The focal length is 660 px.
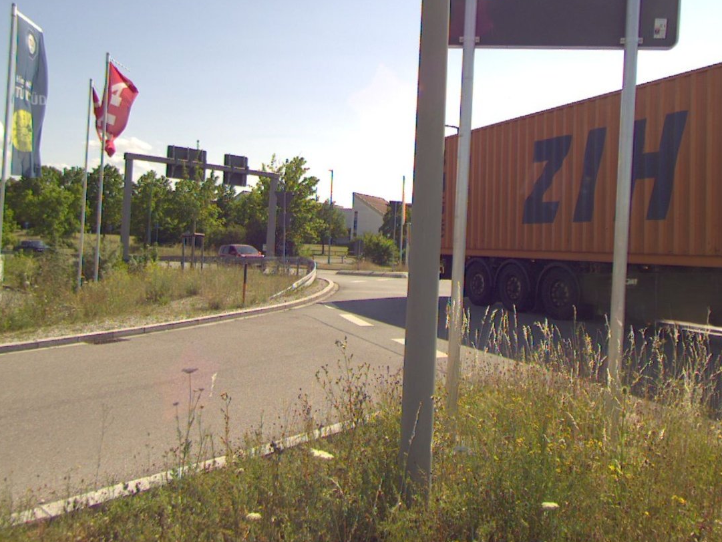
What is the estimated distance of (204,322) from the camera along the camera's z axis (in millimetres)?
10063

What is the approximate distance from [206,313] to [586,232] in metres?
6.83

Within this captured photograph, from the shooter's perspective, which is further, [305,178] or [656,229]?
[305,178]

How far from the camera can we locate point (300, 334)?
30.5ft

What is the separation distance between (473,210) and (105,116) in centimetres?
1286

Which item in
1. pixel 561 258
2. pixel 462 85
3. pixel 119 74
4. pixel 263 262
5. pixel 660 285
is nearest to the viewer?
pixel 462 85

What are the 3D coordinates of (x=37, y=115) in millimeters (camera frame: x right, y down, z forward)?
(-8832, -4037, 17142)

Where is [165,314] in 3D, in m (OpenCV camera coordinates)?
(-3.12, 0.67, 10.34)

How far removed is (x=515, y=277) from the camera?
1407cm

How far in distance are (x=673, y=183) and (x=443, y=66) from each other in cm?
855

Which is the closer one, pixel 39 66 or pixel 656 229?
pixel 656 229

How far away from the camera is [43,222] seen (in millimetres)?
28151

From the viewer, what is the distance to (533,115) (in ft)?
44.0

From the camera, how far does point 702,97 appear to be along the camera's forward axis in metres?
9.91

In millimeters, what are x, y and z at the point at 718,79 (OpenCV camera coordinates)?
(5099, -2637, 9632)

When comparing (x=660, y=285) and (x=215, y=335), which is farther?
(x=660, y=285)

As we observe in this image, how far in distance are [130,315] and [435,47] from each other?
840 cm

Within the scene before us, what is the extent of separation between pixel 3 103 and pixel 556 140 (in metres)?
13.2

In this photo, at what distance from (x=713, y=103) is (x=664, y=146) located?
98 cm

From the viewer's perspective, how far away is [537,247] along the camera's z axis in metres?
13.4

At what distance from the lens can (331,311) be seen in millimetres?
12059

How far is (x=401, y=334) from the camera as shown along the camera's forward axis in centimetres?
946

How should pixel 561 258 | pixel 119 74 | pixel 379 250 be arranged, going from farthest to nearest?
1. pixel 379 250
2. pixel 119 74
3. pixel 561 258
